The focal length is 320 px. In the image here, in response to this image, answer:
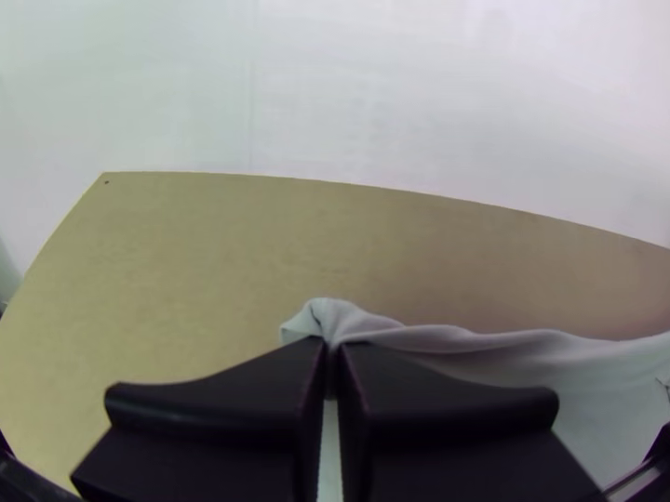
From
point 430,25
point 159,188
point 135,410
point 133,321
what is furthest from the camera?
point 159,188

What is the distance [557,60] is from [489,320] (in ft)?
1.084

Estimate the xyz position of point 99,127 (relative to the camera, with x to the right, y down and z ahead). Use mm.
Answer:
(-303, -161, 310)

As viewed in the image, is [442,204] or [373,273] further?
[442,204]

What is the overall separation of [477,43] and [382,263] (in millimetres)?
267

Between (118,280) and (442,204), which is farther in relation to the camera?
(442,204)

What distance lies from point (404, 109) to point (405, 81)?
0.111 feet

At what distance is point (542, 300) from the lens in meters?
0.282

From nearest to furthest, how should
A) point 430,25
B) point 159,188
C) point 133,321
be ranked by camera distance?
point 133,321 → point 430,25 → point 159,188

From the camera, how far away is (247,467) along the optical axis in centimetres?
3.5

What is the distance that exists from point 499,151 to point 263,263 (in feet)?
1.068

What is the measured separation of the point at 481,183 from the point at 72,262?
49.6 cm

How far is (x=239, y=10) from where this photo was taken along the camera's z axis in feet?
0.807

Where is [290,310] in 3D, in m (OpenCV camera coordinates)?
(-0.034, 0.046, 0.241)

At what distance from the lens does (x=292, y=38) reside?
0.274 metres

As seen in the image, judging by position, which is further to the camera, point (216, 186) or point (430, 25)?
point (216, 186)

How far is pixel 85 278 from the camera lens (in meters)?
0.229

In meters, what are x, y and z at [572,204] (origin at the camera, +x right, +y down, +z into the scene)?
(0.393, -0.078, 0.422)

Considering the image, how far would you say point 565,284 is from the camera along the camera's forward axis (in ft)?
1.002

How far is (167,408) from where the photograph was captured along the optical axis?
0.037 meters

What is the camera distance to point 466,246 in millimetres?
326

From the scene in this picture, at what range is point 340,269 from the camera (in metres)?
0.280

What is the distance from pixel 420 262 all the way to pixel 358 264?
0.200ft
